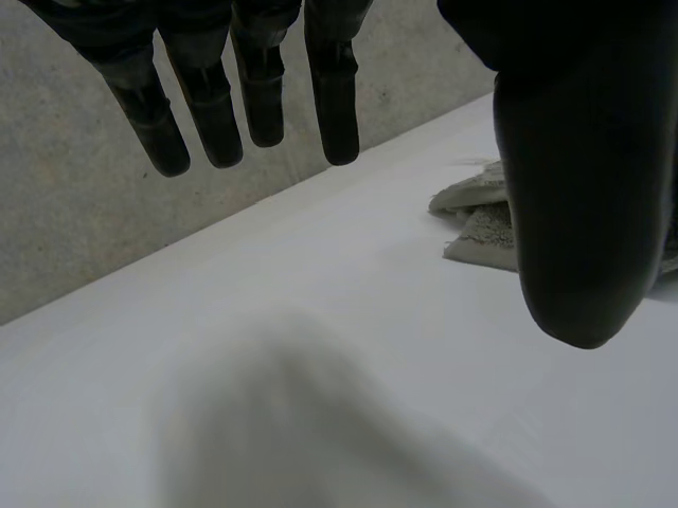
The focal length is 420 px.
the spot at (215,302) z distance from camera: 0.401m.
depth offset the spot at (138,305) relative to the spot at (379,327): 0.151m.
line length the spot at (215,302) to the spot at (13,326): 0.302m.
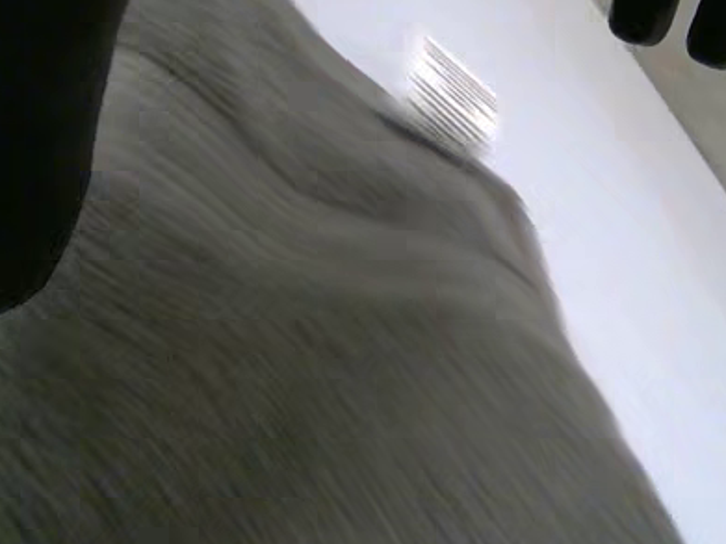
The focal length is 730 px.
the spot at (543,101) z distance from camera: 0.512m.
depth offset the spot at (715,203) relative to the spot at (650,234): 0.099m.
line length the spot at (543,101) to the spot at (713,414): 0.244m.
